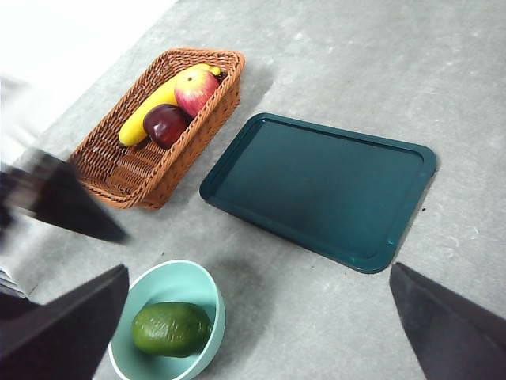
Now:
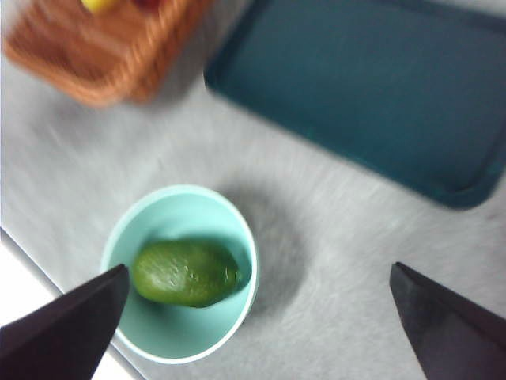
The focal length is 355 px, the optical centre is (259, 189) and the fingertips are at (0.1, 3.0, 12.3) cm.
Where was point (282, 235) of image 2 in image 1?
[247, 301]
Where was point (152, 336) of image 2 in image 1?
[141, 377]
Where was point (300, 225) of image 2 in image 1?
[261, 291]
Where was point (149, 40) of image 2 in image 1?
[161, 163]
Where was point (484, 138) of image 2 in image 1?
[385, 221]
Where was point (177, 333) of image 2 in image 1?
[159, 375]
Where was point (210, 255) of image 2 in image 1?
[189, 310]
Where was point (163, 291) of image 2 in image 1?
[151, 338]
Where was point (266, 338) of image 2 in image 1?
out of view
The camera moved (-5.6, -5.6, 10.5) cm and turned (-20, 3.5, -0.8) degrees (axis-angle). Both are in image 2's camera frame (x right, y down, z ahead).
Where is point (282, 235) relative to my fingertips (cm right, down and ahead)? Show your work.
In image 1: (247, 301)
Lens distortion: small
With the camera's turn undone = (247, 301) rotated by (20, -3.5, 0.8) degrees = (225, 173)
Shift in y = 173 − 235 = -62 px
Pixels from centre = 173 − 189 = -16 px
Depth = (focal length × move down − pixels from centre × move ahead) ÷ shift = (355 × (-5.6) − (-16) × 10.5) ÷ (-62) = (-1988 − (-168)) ÷ (-62) = -1820 ÷ (-62) = 29.4 cm
Right of the camera = (x − centre x) × depth ÷ focal length = (282 − 259) × 29.4 ÷ 355 = 1.9 cm
Down from the camera = (y − centre y) × depth ÷ focal length = (235 − 189) × 29.4 ÷ 355 = 3.8 cm
Offset = (right, down, depth) − fingertips = (1.9, 3.8, 29.4) − (0.1, 3.0, 12.3) = (1.8, 0.8, 17.1) cm
Between the fingers? no
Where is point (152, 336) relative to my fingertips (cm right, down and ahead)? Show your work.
In image 1: (141, 377)
Lens distortion: small
With the camera's turn undone = (141, 377) rotated by (20, -3.5, 0.8) degrees = (129, 239)
Shift in y = 239 − 336 = -97 px
Pixels from centre = 239 − 189 = 50 px
Depth = (focal length × move down − pixels from centre × move ahead) ÷ shift = (355 × (-5.6) − 50 × 10.5) ÷ (-97) = (-1988 − 525) ÷ (-97) = -2513 ÷ (-97) = 25.9 cm
Right of the camera = (x − centre x) × depth ÷ focal length = (152 − 259) × 25.9 ÷ 355 = -7.8 cm
Down from the camera = (y − centre y) × depth ÷ focal length = (336 − 189) × 25.9 ÷ 355 = 10.7 cm
Offset = (right, down, depth) − fingertips = (-7.8, 10.7, 25.9) − (0.1, 3.0, 12.3) = (-7.9, 7.7, 13.6) cm
Between the fingers? no
